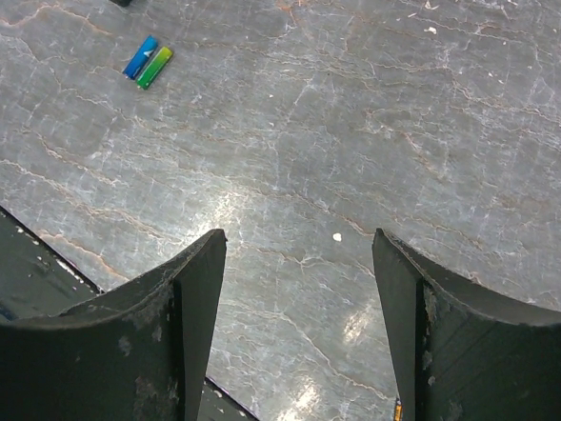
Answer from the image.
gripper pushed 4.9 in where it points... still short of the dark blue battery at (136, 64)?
yes
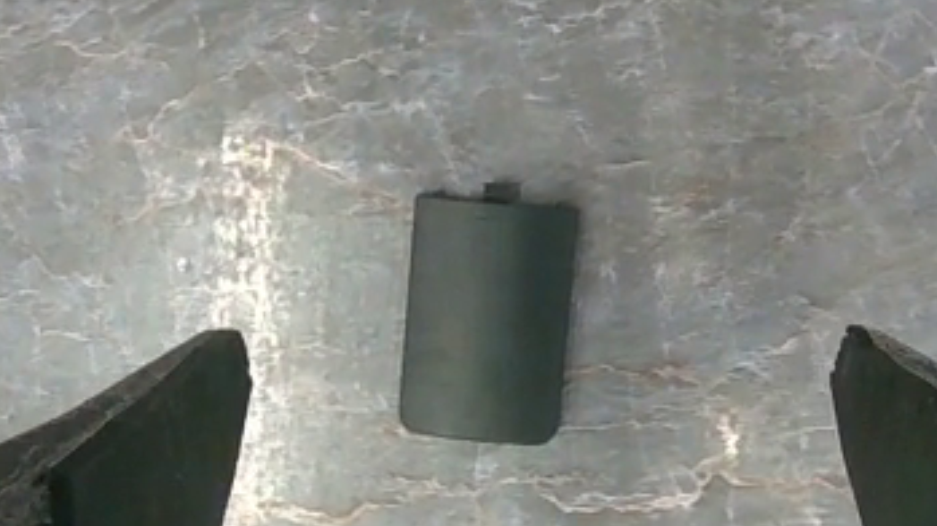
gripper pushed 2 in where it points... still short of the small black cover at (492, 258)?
yes
